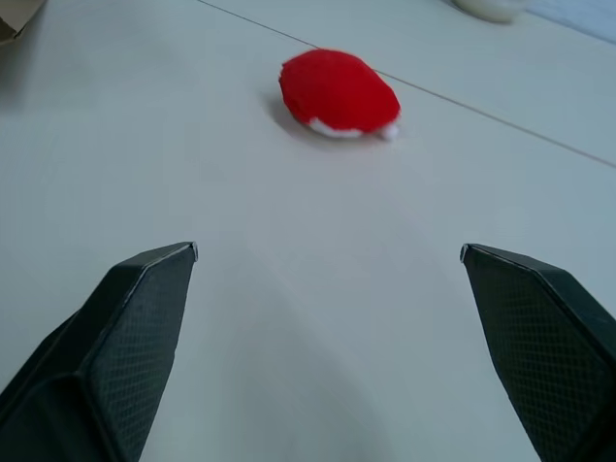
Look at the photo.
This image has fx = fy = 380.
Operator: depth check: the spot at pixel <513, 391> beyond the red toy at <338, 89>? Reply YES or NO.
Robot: NO
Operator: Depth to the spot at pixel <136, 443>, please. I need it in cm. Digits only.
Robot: 6.6
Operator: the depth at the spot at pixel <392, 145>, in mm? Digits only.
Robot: 243
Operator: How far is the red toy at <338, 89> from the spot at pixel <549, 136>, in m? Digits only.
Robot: 0.189
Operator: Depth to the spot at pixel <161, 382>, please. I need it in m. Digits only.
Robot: 0.078
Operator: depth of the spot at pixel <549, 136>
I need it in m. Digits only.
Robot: 0.297
